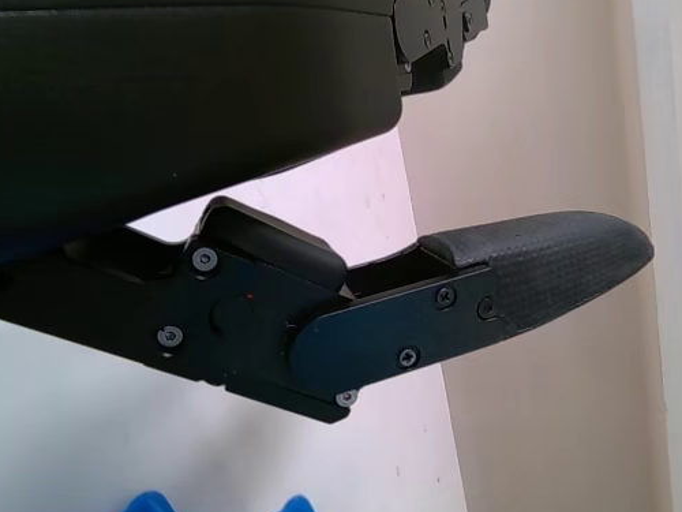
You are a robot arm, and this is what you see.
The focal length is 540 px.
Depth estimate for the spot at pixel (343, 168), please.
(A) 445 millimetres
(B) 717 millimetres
A
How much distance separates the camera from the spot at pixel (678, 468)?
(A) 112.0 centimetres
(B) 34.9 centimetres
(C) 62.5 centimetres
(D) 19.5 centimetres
C
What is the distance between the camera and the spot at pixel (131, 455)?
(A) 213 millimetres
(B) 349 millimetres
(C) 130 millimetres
A
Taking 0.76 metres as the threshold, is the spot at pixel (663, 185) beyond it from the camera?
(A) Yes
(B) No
B
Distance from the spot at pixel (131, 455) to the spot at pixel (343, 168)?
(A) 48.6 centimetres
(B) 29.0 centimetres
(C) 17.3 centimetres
B
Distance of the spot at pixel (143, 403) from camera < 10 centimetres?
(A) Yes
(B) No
B
